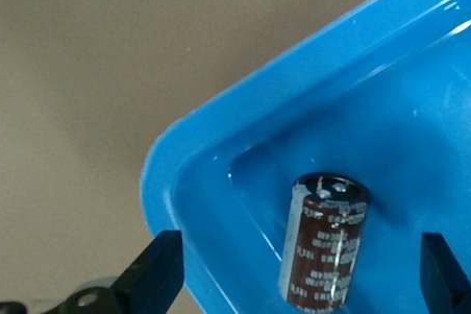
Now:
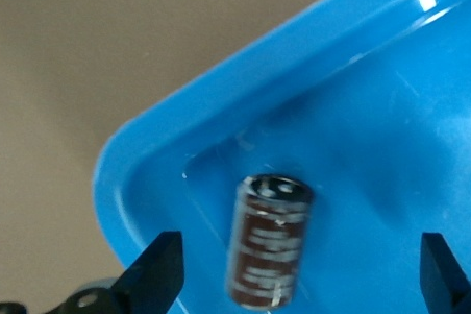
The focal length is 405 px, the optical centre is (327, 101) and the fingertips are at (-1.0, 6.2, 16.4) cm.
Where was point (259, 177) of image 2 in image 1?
[311, 177]
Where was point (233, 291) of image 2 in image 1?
[290, 294]
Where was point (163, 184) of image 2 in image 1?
[210, 184]
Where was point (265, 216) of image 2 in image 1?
[322, 217]
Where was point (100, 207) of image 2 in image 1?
[148, 207]
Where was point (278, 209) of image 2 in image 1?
[336, 210]
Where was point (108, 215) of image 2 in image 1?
[157, 215]
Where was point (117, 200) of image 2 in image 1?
[166, 200]
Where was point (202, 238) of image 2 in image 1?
[251, 239]
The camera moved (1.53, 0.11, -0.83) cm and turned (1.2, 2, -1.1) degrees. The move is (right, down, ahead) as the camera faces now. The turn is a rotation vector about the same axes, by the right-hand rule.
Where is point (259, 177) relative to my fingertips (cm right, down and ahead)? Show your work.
Match in image 1: (311, 177)
Lens distortion: small
With the camera's turn undone = (311, 177) rotated by (-1.2, -2, 1.1) degrees = (295, 186)
Disparity in x = 295 - 259 = 36 px
Pixels from centre = 295 - 327 = -32 px
Depth = (focal length * move right - pixels from centre * move ahead) / disparity = (405 * 1.53 - (-32) * (-0.83)) / 36 = (619.65 - 26.56) / 36 = 593.09 / 36 = 16.5 cm
Right of the camera = (x - centre x) * depth / focal length = (259 - 327) * 16.5 / 405 = -2.8 cm
Down from the camera = (y - centre y) * depth / focal length = (177 - 101) * 16.5 / 405 = 3.1 cm
From the fingertips = (right, down, depth) - fingertips = (-2.8, 3.1, 16.5) - (-1.0, 6.2, 16.4) = (-1.8, -3.1, 0.1) cm
Between the fingers? no
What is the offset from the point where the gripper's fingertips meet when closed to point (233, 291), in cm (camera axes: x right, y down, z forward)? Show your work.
Match in image 1: (290, 294)
Lens distortion: small
With the camera's turn undone = (290, 294) rotated by (-1.2, -2, 1.1) degrees = (271, 304)
Disparity in x = 271 - 233 = 38 px
Pixels from centre = 271 - 327 = -56 px
Depth = (focal length * move right - pixels from centre * move ahead) / disparity = (405 * 1.53 - (-56) * (-0.83)) / 38 = (619.65 - 46.48) / 38 = 573.17 / 38 = 15.1 cm
Right of the camera = (x - centre x) * depth / focal length = (233 - 327) * 15.1 / 405 = -3.5 cm
Down from the camera = (y - centre y) * depth / focal length = (291 - 101) * 15.1 / 405 = 7.1 cm
From the fingertips = (right, down, depth) - fingertips = (-3.5, 7.1, 15.1) - (-1.0, 6.2, 16.4) = (-2.5, 0.9, -1.3) cm
Between the fingers? maybe
